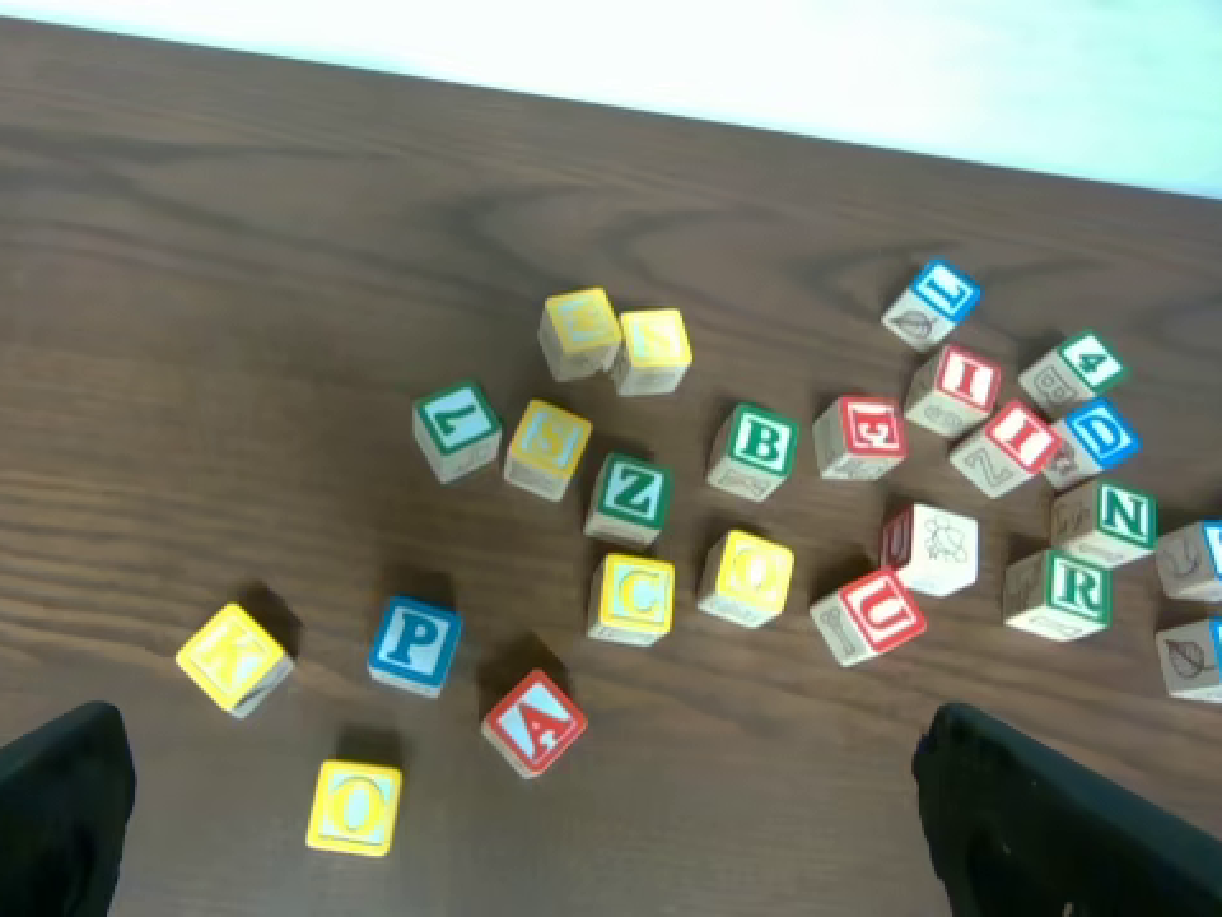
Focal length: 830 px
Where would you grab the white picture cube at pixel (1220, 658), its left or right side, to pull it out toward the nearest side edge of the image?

right

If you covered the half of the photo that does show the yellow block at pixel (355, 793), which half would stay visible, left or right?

right

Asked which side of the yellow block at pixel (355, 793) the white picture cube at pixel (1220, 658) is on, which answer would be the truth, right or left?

right

